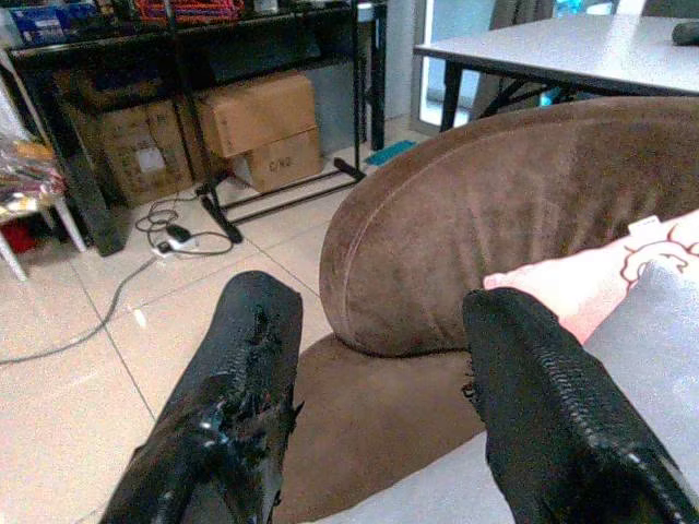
The spot at pixel [551, 381] has a depth from the camera of 2.6 inches.
Relative to the camera, the spot at pixel [91, 354] is deeper than the spot at pixel [560, 239] by 25.7 inches.
Of the spot at pixel [106, 356] and the spot at pixel [524, 175], the more remote from the camera is the spot at pixel [106, 356].
The segment joining the spot at pixel [551, 381] and the spot at pixel [560, 239] has a length of 21.2 inches.
The spot at pixel [457, 273] lies at roughly 23.2 inches from the camera.
The depth of the spot at pixel [38, 45] is 47.9 inches.
distance from the spot at pixel [91, 354] to the spot at pixel [524, 175] is roughly 46.7 inches
